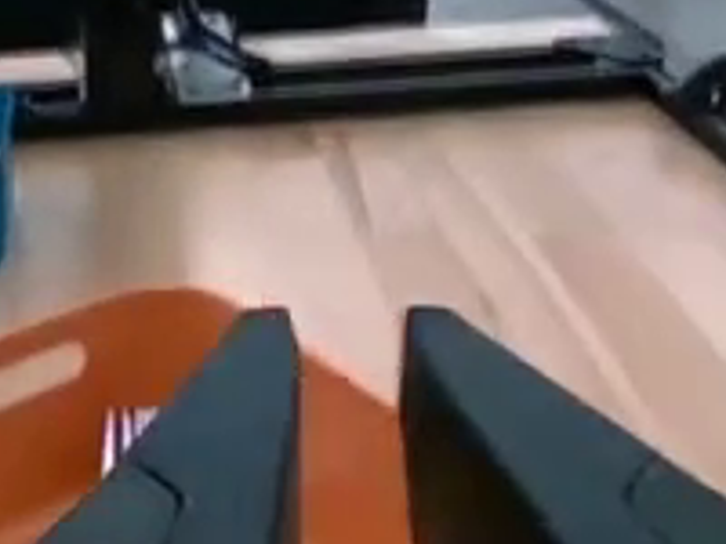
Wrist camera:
Question: So how far is the spot at (382, 157) from the orange tray at (23, 440), in centimeters? Tell me briefly.
Answer: Somewhere around 37 centimeters.

Question: Which one is more distant from the lens: the spot at (201, 469) or the orange tray at (23, 440)? Tell me briefly.
Answer: The more distant is the orange tray at (23, 440).

Question: Could you estimate how far the spot at (205, 418) is from the camera, in centimeters? Tell me briefly.
Answer: Around 8 centimeters.

Question: Who is nearer to the camera, the spot at (517, 505) or the spot at (706, 88)? Tell me briefly.
Answer: The spot at (517, 505) is closer.

